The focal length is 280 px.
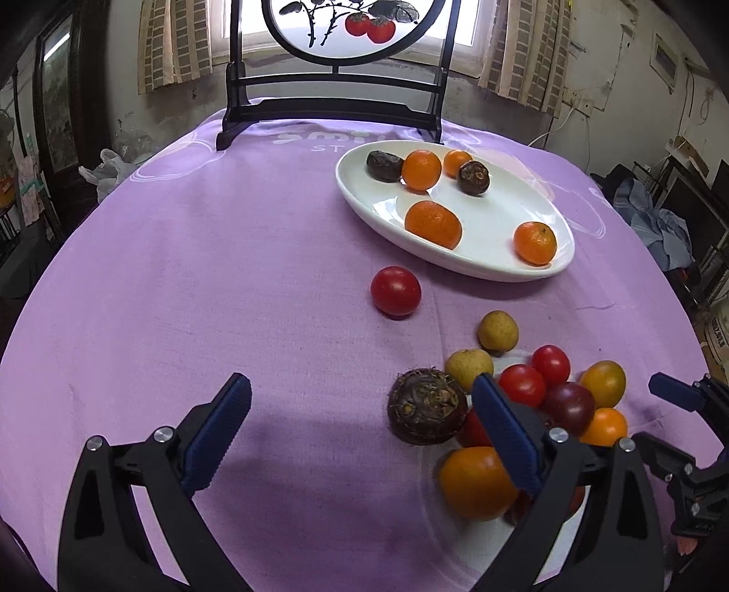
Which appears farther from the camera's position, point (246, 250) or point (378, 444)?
point (246, 250)

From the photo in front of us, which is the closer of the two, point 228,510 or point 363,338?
point 228,510

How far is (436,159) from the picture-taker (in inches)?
10.22

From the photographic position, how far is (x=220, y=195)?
9.94 inches

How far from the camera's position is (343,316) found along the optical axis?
0.178m

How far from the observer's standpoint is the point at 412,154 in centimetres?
26.0

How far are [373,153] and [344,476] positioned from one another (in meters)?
0.297

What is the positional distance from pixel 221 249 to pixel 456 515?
0.242m

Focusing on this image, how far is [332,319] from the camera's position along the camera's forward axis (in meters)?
0.175

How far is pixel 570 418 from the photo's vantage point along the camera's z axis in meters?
0.112

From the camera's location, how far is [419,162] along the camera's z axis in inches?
10.11

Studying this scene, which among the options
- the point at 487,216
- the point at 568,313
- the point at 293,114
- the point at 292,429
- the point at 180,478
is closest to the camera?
the point at 180,478

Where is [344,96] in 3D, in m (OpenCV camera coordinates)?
(-0.059, -0.759, 0.843)

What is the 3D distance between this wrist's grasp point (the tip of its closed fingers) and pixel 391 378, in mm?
31

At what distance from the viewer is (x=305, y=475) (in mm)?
115

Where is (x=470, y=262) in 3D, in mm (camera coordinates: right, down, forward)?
(71, -24, 170)

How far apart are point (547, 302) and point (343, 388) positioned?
0.188 meters

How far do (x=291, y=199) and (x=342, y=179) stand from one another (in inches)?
2.22

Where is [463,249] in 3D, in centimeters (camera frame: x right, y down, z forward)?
(8.8, -4.3, 22.6)

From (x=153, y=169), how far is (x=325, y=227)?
0.963 feet

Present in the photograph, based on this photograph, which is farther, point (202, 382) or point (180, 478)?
point (202, 382)

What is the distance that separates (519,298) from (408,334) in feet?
0.353

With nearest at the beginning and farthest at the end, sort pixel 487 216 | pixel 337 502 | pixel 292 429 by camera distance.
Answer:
pixel 337 502, pixel 292 429, pixel 487 216

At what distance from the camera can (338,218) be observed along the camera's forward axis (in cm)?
24.3

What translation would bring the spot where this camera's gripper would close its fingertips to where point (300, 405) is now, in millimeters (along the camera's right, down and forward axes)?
(-31, 21, 8)

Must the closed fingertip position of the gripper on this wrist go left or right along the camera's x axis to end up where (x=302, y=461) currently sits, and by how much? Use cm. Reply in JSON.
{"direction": "left", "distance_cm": 2.8}

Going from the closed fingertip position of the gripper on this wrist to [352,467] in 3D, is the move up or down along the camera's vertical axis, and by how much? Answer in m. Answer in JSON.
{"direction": "down", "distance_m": 0.048}
